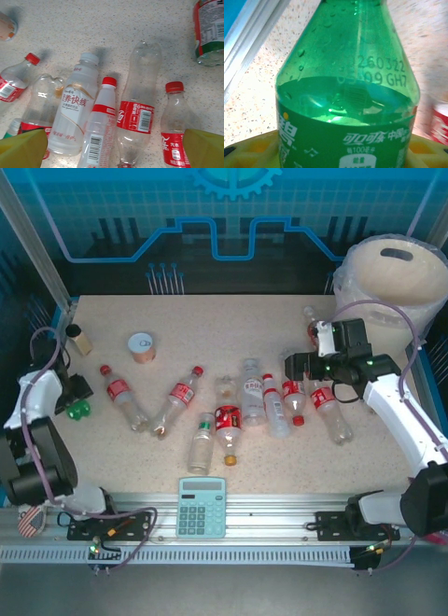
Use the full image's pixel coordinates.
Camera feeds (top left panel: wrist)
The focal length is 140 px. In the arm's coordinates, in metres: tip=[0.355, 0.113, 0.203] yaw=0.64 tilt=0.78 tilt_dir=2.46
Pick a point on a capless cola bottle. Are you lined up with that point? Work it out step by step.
Capless cola bottle: at (138, 112)
Where the gripper would land if it went straight down: (134, 130)
Offset right in the picture ≈ 0.008 m
Offset up in the picture ≈ 0.028 m
Picture right, in the arm's axes = (cos(yaw), sin(yaw)) = (cos(0.64), sin(0.64)) = (0.802, 0.597)
Picture up, in the arm's axes = (-sin(yaw), cos(yaw)) = (-0.597, 0.802)
Move = offset right × picture right + offset up × picture up = 0.008 × (0.802, 0.597) + 0.028 × (-0.597, 0.802) = (-0.010, 0.027) m
New position = tip + move = (0.355, 0.113) + (-0.010, 0.027) = (0.345, 0.140) m
Length of the move = √((-0.010)² + 0.027²) = 0.029 m
Lined up (within 0.02 m)? 0.029 ≥ 0.02, so no
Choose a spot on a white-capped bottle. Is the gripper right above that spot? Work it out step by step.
White-capped bottle: at (75, 115)
Where the gripper would land if it went straight down: (134, 130)
Offset right in the picture ≈ -0.104 m
Offset up in the picture ≈ 0.025 m
Picture right, in the arm's axes = (cos(yaw), sin(yaw)) = (cos(0.64), sin(0.64)) = (0.802, 0.597)
Picture up, in the arm's axes = (-sin(yaw), cos(yaw)) = (-0.597, 0.802)
Move = offset right × picture right + offset up × picture up = -0.104 × (0.802, 0.597) + 0.025 × (-0.597, 0.802) = (-0.098, -0.042) m
New position = tip + move = (0.355, 0.113) + (-0.098, -0.042) = (0.257, 0.071) m
Length of the move = √((-0.098)² + (-0.042)²) = 0.107 m
Lined up (within 0.02 m)? 0.107 ≥ 0.02, so no
